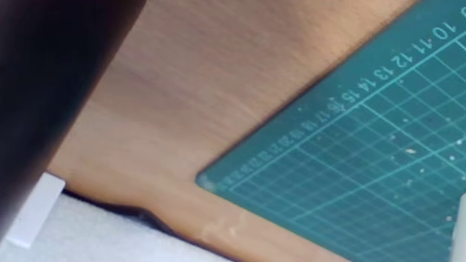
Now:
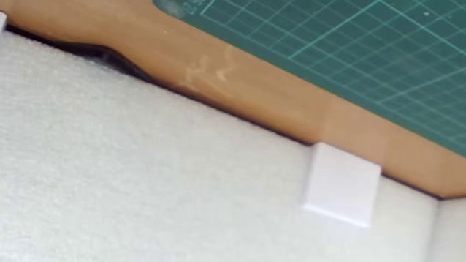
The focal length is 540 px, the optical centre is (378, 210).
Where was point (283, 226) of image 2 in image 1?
out of view
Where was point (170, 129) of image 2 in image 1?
out of view
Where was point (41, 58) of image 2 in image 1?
[87, 215]
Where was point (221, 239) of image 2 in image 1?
out of view
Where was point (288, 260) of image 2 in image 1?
out of view
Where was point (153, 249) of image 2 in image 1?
out of view
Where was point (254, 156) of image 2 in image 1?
out of view
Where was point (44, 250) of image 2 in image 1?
out of view
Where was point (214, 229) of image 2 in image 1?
out of view
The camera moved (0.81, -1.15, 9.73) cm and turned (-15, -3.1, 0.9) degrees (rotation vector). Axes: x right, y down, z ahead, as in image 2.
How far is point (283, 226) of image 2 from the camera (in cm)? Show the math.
In image 1: out of view, so can't triangulate
Estimated depth ≈ 50.9 cm
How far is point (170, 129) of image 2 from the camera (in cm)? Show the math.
In image 1: out of view, so can't triangulate
Estimated depth ≈ 45.4 cm
